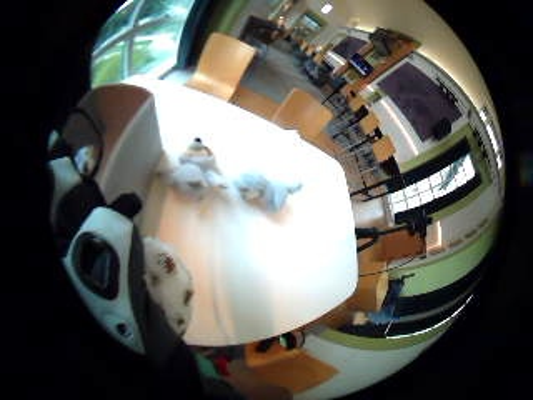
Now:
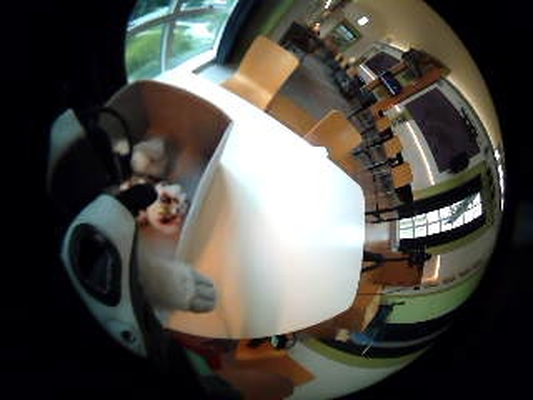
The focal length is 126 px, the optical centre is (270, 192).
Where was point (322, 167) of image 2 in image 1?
[287, 141]
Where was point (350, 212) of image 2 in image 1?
[329, 186]
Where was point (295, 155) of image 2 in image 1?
[252, 132]
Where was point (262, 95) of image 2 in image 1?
[224, 89]
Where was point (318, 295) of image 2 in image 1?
[308, 286]
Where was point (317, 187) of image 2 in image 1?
[282, 161]
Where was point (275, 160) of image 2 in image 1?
[228, 138]
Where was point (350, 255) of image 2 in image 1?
[339, 233]
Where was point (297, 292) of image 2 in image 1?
[277, 285]
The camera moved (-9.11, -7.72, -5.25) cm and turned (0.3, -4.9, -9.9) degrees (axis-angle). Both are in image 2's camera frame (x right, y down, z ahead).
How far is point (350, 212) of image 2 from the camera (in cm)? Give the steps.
In image 1: (329, 186)
Lens distortion: too large to triangulate
Depth by eye: about 56.8 cm
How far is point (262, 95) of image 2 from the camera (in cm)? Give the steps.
In image 1: (224, 89)
Lens distortion: too large to triangulate
Depth by eye: about 88.7 cm
